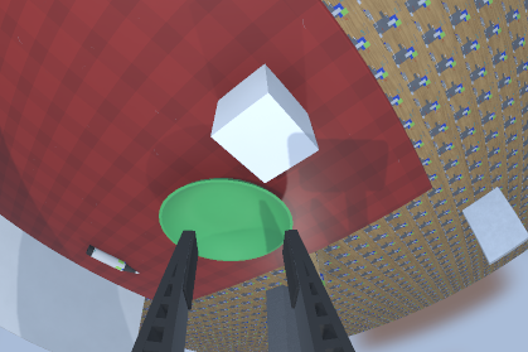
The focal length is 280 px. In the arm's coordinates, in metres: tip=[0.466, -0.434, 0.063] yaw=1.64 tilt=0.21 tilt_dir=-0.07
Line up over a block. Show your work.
Block: at (264, 125)
Spot straight below the gripper: (243, 133)
Offset right in the image ≈ 0.013 m
Offset up in the image ≈ 0.006 m
Image right, in the arm's axes = (cos(yaw), sin(yaw)) = (cos(1.64), sin(1.64)) = (-0.069, 0.998)
Image up, in the arm's axes = (-sin(yaw), cos(yaw)) = (-0.998, -0.069)
Move = offset right · image right + offset up · image up = 0.013 · (-0.069, 0.998) + 0.006 · (-0.998, -0.069) = (-0.007, 0.013) m
Goal = tip + move = (0.466, -0.434) + (-0.007, 0.013) = (0.459, -0.421) m
Distance to move = √((-0.007)² + 0.013²) = 0.015 m
Already lined up (within 0.02 m)? 0.015 < 0.02, so yes
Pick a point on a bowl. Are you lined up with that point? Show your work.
Bowl: at (227, 218)
Spot straight below the gripper: (243, 133)
Offset right in the image ≈ -0.019 m
Offset up in the image ≈ -0.154 m
Image right, in the arm's axes = (cos(yaw), sin(yaw)) = (cos(1.64), sin(1.64)) = (-0.069, 0.998)
Image up, in the arm's axes = (-sin(yaw), cos(yaw)) = (-0.998, -0.069)
Move = offset right · image right + offset up · image up = -0.019 · (-0.069, 0.998) + (-0.154) · (-0.998, -0.069) = (0.155, -0.008) m
Goal = tip + move = (0.466, -0.434) + (0.155, -0.008) = (0.621, -0.442) m
Distance to move = √(0.155² + (-0.008)²) = 0.155 m
Lined up (within 0.02 m)? 0.155 ≥ 0.02, so no
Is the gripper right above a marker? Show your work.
Marker: at (109, 260)
Spot straight below the gripper: (243, 133)
Offset right in the image ≈ -0.216 m
Offset up in the image ≈ -0.270 m
Image right, in the arm's axes = (cos(yaw), sin(yaw)) = (cos(1.64), sin(1.64)) = (-0.069, 0.998)
Image up, in the arm's axes = (-sin(yaw), cos(yaw)) = (-0.998, -0.069)
Move = offset right · image right + offset up · image up = -0.216 · (-0.069, 0.998) + (-0.270) · (-0.998, -0.069) = (0.284, -0.197) m
Goal = tip + move = (0.466, -0.434) + (0.284, -0.197) = (0.750, -0.631) m
Distance to move = √(0.284² + (-0.197)²) = 0.346 m
Lined up (within 0.02 m)? 0.346 ≥ 0.02, so no
